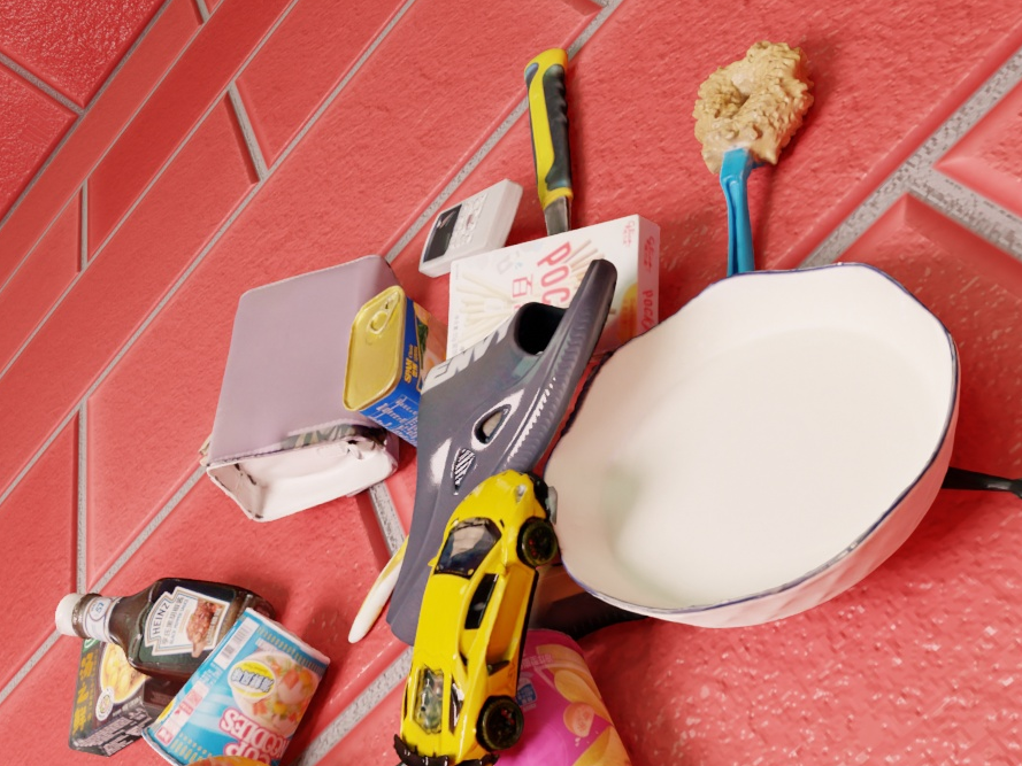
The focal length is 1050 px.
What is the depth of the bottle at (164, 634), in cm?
84.8
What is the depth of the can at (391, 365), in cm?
77.8
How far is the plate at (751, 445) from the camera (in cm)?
50.9
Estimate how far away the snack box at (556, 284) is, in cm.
69.4
